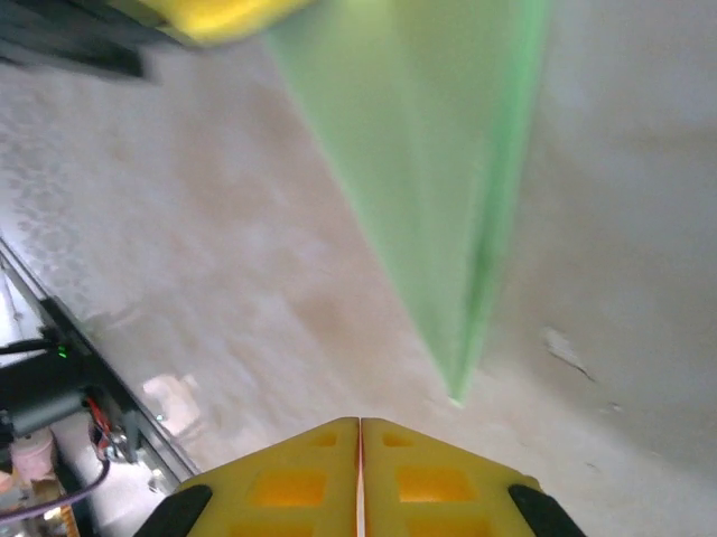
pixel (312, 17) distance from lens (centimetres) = 11.4
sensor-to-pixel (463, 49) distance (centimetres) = 9.0
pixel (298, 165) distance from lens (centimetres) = 13.4
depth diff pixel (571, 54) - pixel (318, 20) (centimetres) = -3.5
